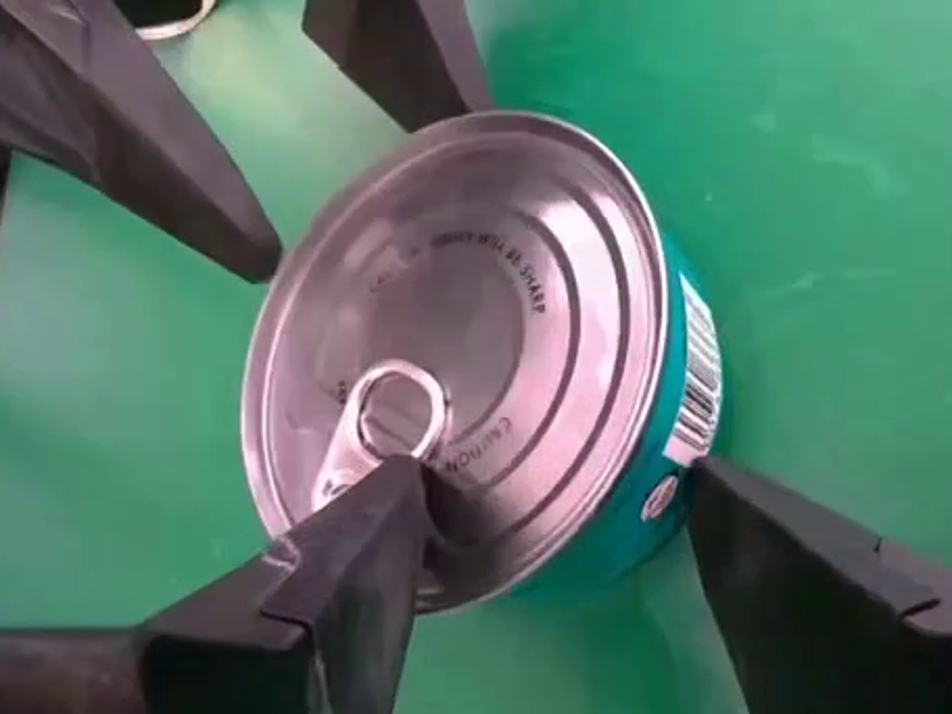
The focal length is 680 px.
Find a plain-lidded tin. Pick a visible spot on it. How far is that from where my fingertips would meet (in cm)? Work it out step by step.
Where the fingertips would meet: pixel (574, 486), depth ≈ 10.9 cm
Plain-lidded tin: pixel (481, 268), depth ≈ 11.2 cm
Ahead = object depth − fingertip depth = 11.2 − 10.9 = 0.3 cm
Right of the fingertips ≈ -1.5 cm
Down from the fingertips ≈ -3.5 cm
Straight-line distance = √(ahead² + right² + down²) = √(0.3² + (-1.5)² + (-3.5)²) = 3.8 cm
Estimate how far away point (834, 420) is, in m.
0.102
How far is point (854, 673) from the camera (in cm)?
6.6
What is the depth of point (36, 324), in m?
0.268
